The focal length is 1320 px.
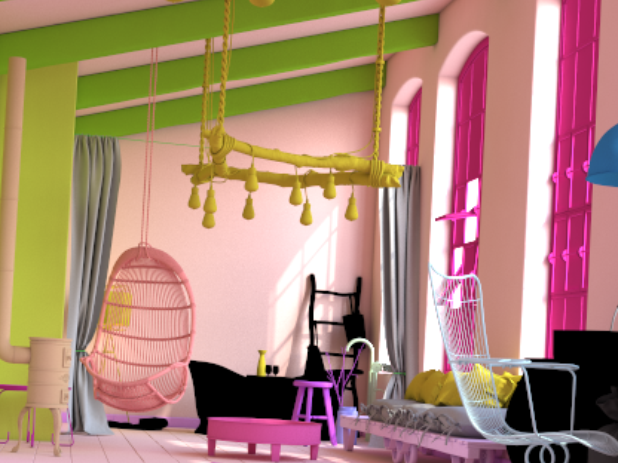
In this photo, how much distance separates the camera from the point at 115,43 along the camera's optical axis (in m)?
10.0

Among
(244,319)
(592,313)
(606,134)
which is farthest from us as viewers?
(244,319)

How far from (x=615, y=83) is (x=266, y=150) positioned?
250 cm

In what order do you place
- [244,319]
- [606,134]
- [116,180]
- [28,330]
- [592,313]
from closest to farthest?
1. [606,134]
2. [592,313]
3. [28,330]
4. [116,180]
5. [244,319]

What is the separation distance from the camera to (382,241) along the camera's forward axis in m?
12.7

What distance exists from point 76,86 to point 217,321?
4052mm

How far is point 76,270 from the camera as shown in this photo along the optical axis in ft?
39.5

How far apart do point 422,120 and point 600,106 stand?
4411mm

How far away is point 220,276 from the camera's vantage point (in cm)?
1426

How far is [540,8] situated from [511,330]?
241cm

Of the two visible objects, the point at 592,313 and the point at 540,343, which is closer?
the point at 592,313

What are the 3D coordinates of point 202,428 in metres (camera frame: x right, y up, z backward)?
(-1.06, -1.96, -12.97)

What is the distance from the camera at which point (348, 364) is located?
14.4 m

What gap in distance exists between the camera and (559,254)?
31.9 feet

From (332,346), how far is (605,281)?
637 cm

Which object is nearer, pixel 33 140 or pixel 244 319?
pixel 33 140

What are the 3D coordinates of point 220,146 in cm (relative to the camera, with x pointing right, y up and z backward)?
(-62, 60, -928)

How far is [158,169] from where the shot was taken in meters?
14.2

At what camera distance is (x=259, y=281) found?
14.3m

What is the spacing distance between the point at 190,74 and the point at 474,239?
3.06 meters

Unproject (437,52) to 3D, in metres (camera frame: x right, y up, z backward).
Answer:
(1.20, 1.68, -12.62)

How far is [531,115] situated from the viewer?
994 centimetres

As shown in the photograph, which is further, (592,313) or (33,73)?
(33,73)
